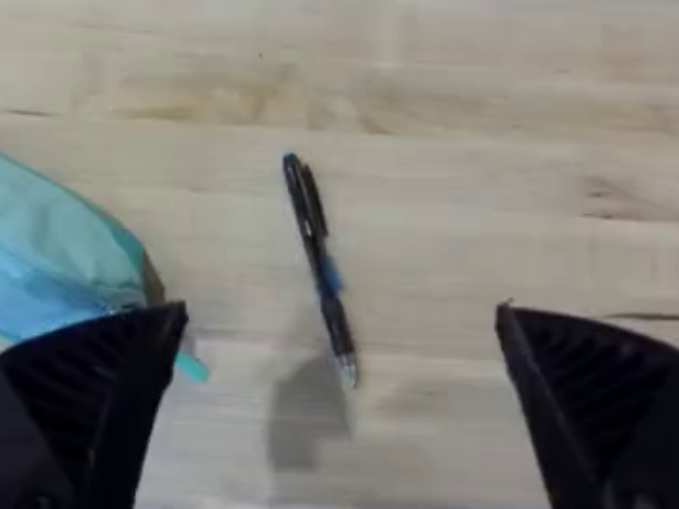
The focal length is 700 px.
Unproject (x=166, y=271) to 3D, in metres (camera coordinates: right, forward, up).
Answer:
(-0.105, 0.422, -0.010)

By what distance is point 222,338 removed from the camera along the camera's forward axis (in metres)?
0.412

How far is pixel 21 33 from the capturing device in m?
0.464

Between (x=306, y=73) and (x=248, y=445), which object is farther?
(x=306, y=73)

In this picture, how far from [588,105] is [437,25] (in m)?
0.109

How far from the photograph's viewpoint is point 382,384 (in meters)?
0.404

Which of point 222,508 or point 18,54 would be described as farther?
point 18,54

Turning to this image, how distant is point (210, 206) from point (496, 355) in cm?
19.4

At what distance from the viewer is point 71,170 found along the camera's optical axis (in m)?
0.439

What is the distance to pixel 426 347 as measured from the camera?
408mm

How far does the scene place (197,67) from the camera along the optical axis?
0.454 meters

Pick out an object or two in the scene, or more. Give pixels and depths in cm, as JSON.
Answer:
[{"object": "black pen", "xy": [321, 267], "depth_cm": 41.6}]

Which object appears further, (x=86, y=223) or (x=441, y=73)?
(x=441, y=73)

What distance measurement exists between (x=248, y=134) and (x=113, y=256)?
4.69 inches

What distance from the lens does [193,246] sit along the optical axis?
0.426 meters

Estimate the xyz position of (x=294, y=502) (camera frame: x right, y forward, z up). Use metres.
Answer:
(-0.025, 0.391, -0.139)

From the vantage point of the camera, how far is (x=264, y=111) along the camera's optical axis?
1.462ft

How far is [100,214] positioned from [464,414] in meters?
0.240
